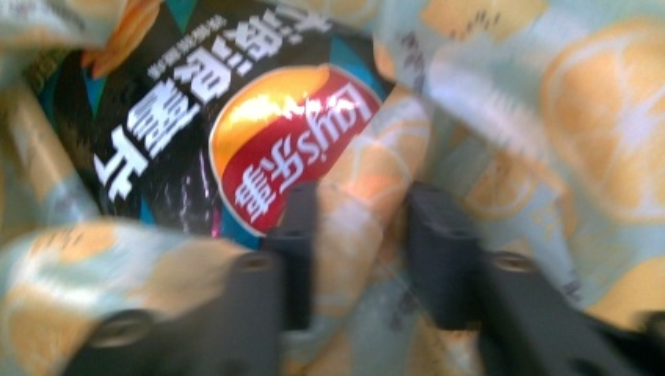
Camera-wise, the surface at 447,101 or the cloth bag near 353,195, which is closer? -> cloth bag near 353,195
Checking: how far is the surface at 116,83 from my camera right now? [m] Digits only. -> 0.126
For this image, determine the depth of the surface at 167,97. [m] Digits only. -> 0.118
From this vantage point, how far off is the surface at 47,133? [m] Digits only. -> 0.124
